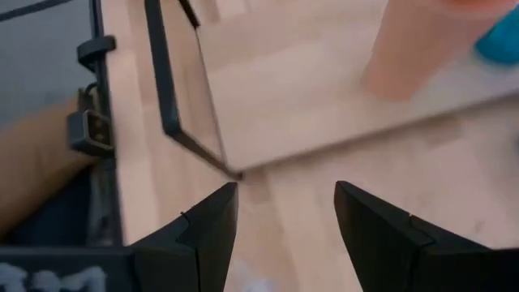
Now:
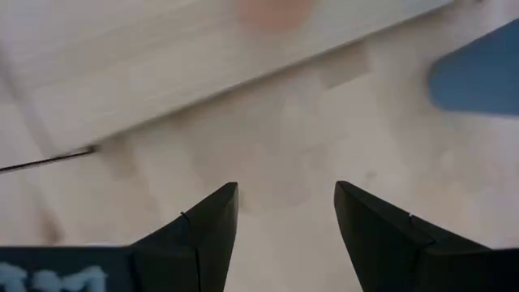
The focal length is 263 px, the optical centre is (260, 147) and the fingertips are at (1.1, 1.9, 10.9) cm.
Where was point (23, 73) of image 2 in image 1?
[222, 116]
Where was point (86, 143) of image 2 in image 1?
[239, 169]
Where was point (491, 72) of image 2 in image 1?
out of view
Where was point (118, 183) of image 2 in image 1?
[254, 210]
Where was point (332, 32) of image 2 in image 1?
[435, 102]
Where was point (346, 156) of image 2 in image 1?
[451, 205]
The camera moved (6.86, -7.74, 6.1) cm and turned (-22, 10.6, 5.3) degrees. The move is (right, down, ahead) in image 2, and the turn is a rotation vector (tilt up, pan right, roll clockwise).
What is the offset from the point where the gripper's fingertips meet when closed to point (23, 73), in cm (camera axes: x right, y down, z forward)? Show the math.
Match in image 1: (222, 116)
Lens distortion: small
Without the rotation = (222, 116) rotated by (22, -10.6, -5.3) degrees = (152, 5)
Shift in x = 152 - 23 = 129 px
Pixels from centre = 152 - 260 = -108 px
Depth = (focal length * move right - pixels from centre * move ahead) / shift = (263 * 6.86 - (-108) * 6.1) / 129 = (1804.18 - (-658.8)) / 129 = 2462.98 / 129 = 19.1 cm
Right of the camera: about -17.4 cm
Down from the camera: about -5.5 cm
From the fingertips = (right, down, depth) - fingertips = (-17.4, -5.5, 19.1) - (1.1, 1.9, 10.9) = (-18.5, -7.4, 8.2) cm
Between the fingers? no
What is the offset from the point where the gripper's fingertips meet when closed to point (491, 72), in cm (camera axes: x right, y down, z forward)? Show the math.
Match in image 1: out of view, so can't triangulate
Estimated depth: about 17.2 cm
Right of the camera: about 15.3 cm
Down from the camera: about -5.0 cm
From the fingertips = (right, down, depth) - fingertips = (15.3, -5.0, 17.2) - (1.1, 1.9, 10.9) = (14.2, -6.9, 6.3) cm
Between the fingers? no
